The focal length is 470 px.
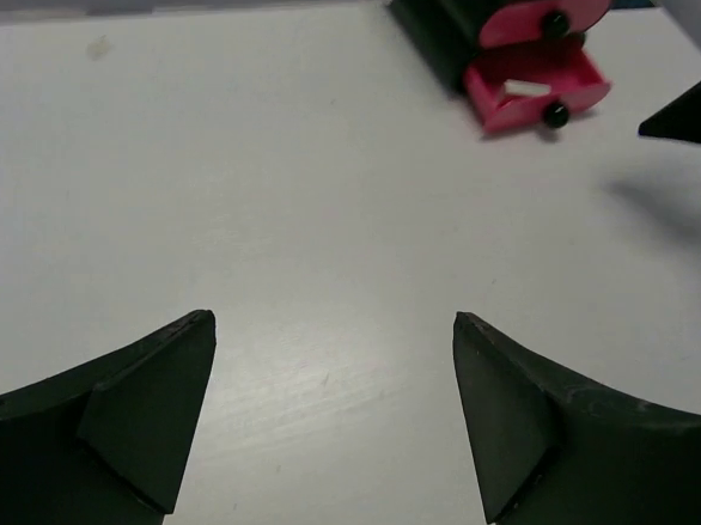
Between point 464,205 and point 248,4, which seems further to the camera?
point 248,4

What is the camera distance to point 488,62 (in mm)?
572

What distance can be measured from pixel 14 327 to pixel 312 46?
43.2cm

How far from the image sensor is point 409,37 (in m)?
0.603

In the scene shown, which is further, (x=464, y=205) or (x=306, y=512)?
(x=464, y=205)

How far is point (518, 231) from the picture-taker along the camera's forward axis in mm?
485

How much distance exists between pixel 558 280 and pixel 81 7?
60.8 cm

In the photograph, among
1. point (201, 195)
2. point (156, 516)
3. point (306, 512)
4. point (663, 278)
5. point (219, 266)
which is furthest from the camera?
point (663, 278)

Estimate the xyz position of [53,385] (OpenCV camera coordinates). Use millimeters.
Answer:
(-55, 23, 86)

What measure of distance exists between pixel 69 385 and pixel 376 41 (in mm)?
593

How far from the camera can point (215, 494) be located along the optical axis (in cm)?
33.2

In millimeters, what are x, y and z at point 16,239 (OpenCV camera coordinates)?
(-287, -19, 398)

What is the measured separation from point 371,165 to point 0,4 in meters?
0.447

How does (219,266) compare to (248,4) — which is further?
(248,4)

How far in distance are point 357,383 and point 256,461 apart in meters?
0.098

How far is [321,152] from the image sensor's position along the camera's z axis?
49.3 centimetres

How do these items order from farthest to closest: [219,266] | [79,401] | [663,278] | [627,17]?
[627,17], [663,278], [219,266], [79,401]

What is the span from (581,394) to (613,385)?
40.2cm

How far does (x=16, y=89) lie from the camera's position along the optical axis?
0.471 metres

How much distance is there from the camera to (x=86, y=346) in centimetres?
36.6

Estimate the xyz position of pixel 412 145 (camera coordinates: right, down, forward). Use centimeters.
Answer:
(6.8, -12.9, 51.8)

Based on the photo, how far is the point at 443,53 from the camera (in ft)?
1.792

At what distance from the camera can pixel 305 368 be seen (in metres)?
0.385
